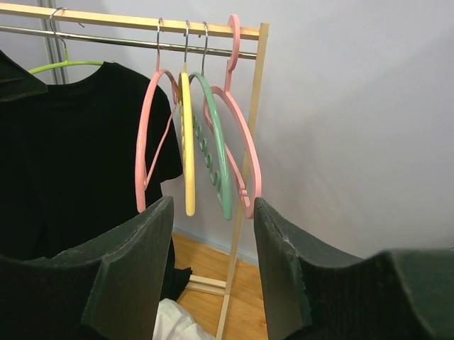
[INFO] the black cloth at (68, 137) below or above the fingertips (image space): Above.
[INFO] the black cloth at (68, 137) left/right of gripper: Left.
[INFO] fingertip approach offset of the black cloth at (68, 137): 0.279 m.
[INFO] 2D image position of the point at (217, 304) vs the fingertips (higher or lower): Lower.
